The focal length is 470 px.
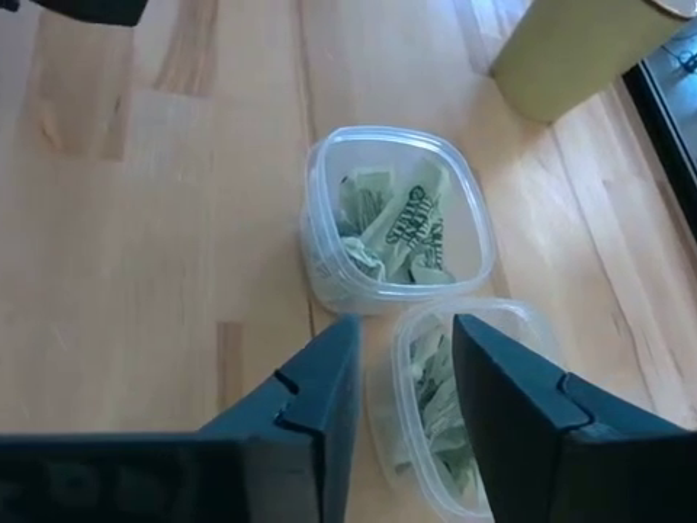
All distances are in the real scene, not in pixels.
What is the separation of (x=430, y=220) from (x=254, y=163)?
10.1 cm

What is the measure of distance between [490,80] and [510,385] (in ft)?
1.17

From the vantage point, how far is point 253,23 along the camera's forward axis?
0.30m

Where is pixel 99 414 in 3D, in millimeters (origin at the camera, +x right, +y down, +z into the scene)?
(-94, 58, 184)

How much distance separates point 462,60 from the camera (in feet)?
1.23

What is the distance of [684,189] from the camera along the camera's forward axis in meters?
0.41

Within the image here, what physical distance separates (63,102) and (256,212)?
4.09 inches

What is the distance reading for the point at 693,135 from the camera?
2294 millimetres

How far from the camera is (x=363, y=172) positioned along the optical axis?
230mm

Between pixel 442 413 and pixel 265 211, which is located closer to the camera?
pixel 442 413

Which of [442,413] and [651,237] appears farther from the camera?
[651,237]

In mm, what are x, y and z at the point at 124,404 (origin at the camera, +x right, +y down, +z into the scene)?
(-87, 56, 189)

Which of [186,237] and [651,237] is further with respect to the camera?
[651,237]

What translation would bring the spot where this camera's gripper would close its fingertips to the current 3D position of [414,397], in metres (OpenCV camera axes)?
(0.009, 0.033, 0.070)

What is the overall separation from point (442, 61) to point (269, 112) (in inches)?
6.36

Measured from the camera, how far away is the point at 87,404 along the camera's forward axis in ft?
0.60

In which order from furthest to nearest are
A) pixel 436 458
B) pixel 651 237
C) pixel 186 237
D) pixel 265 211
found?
pixel 651 237
pixel 265 211
pixel 186 237
pixel 436 458

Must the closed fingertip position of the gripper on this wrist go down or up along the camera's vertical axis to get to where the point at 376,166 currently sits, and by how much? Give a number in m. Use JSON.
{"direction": "up", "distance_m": 0.064}

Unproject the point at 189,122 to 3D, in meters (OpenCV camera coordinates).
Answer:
(-0.083, -0.073, 0.253)

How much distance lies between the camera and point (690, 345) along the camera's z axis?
0.34 metres

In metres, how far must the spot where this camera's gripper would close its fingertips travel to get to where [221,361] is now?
0.13

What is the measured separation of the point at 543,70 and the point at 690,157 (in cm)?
18.9

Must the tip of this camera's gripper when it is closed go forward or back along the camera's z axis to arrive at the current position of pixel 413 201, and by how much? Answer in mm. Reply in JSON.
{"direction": "forward", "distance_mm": 117}

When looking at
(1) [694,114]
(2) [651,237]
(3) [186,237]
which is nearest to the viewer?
(3) [186,237]

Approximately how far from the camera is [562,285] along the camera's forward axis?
12.24 inches

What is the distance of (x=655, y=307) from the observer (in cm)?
33.8

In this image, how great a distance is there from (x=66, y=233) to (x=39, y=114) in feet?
0.21
